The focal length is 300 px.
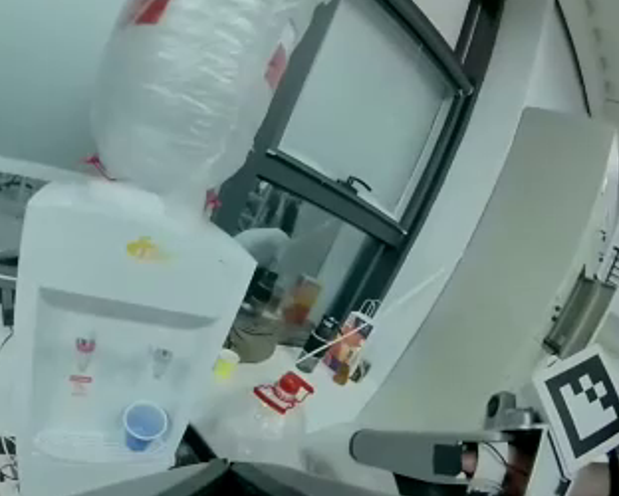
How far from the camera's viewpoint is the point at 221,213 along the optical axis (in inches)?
37.73

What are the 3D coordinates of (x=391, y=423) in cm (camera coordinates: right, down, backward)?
(42.5, 78.9, -127.1)

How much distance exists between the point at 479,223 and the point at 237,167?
1.24 m

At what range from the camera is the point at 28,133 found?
62.1 centimetres

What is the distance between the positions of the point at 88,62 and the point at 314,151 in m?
0.81

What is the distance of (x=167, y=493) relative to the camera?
0.203 ft

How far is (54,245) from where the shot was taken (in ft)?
0.84

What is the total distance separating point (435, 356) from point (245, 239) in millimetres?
967

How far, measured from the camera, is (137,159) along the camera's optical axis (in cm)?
35.0

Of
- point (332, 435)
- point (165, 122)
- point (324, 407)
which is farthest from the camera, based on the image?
point (324, 407)

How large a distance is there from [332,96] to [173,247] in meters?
1.03

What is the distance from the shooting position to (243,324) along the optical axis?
1.00 metres

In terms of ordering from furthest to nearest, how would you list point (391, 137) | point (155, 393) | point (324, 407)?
1. point (391, 137)
2. point (324, 407)
3. point (155, 393)

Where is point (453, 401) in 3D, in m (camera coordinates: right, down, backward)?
(0.632, 0.598, -1.143)

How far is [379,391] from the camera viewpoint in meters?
1.38

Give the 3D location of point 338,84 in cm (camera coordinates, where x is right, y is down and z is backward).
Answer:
(12.8, -62.2, -115.4)

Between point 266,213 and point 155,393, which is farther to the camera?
point 266,213

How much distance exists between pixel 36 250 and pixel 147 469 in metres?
0.47

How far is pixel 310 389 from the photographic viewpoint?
0.86 meters

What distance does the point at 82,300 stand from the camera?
0.31 metres

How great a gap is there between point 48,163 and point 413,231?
152.8cm

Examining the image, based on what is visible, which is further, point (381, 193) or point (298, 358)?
point (381, 193)

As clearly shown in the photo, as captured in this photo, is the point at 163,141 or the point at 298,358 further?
the point at 298,358
